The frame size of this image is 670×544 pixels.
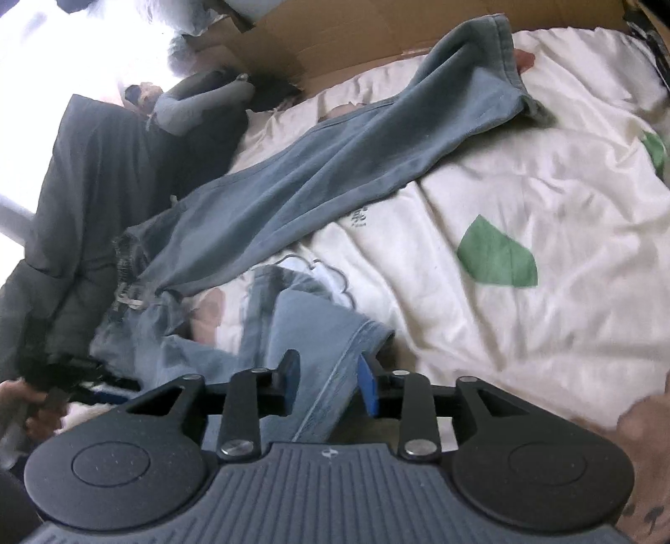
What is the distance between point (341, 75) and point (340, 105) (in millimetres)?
216

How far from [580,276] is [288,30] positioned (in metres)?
0.773

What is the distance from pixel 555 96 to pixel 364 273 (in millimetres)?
290

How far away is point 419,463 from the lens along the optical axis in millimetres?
51

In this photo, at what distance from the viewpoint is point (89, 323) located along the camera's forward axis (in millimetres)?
643

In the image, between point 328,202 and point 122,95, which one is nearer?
point 328,202

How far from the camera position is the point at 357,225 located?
1.046 ft

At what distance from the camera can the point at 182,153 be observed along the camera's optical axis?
2.241 feet

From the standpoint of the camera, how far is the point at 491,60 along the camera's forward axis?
0.861 ft

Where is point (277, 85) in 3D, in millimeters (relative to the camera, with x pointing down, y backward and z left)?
(-487, -661, 138)

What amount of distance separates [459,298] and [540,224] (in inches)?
3.49

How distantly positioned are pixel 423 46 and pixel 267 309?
1.799ft

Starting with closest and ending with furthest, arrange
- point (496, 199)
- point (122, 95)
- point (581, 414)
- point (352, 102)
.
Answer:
1. point (581, 414)
2. point (496, 199)
3. point (352, 102)
4. point (122, 95)

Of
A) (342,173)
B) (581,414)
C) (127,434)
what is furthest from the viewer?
(342,173)

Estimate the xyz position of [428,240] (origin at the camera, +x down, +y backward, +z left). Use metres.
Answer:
(-0.033, -0.256, -0.083)

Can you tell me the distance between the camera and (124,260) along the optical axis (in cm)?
68.0

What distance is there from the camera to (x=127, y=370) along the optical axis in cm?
51.8

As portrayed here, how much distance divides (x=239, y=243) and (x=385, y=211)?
223mm

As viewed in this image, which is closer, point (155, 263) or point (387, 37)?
point (387, 37)

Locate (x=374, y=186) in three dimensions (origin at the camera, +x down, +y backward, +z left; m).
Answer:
(-0.099, -0.318, -0.045)

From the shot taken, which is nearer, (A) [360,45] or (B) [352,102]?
(B) [352,102]

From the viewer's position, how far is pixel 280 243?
373mm

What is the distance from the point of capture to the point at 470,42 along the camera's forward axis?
0.261 metres
